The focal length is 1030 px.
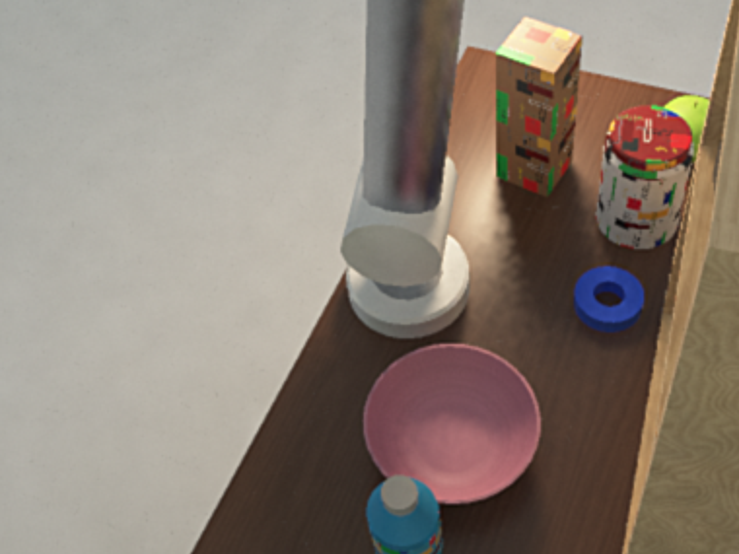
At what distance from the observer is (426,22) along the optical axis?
2.515ft

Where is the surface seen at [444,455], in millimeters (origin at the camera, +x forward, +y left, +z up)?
(1009, -72, -172)

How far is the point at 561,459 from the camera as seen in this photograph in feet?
3.283

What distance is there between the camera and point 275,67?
229.4cm

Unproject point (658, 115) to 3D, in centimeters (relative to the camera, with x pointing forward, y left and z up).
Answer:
(105.0, -29.3, 16.4)

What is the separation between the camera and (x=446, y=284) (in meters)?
1.086

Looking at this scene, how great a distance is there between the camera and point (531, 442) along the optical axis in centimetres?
97.1

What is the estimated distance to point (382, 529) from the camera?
0.878 metres

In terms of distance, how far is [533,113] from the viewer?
108.9 centimetres

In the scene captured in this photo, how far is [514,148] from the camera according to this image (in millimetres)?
1151

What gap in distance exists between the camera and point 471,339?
1086 millimetres
